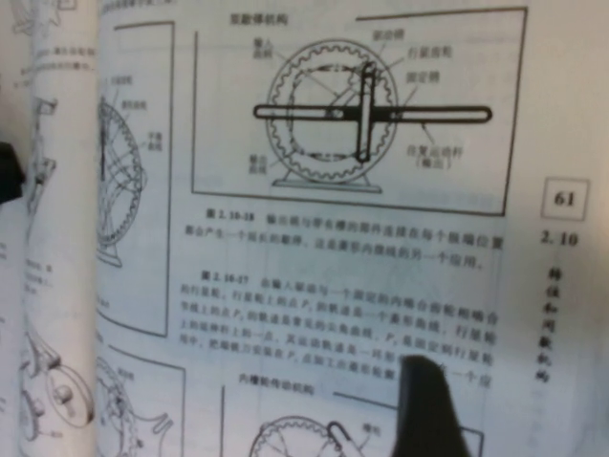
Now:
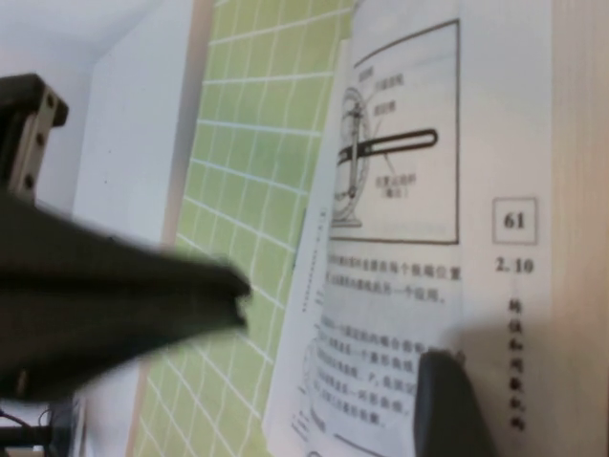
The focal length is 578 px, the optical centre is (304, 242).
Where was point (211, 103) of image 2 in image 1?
out of view
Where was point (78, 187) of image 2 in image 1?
out of view
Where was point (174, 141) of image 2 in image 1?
out of view
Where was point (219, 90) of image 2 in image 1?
out of view
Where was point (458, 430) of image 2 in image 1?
on the gripper
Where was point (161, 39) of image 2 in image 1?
out of view
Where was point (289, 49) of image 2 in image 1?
out of view
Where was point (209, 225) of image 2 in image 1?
out of view
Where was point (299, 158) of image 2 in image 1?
out of view
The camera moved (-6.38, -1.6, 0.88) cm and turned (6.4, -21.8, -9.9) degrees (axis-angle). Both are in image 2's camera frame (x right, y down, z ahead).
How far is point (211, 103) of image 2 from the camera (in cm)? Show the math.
Match in image 1: out of view, so can't triangulate
Depth ≈ 53.4 cm
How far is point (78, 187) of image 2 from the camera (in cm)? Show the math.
Match in image 1: out of view, so can't triangulate
Depth ≈ 116.0 cm
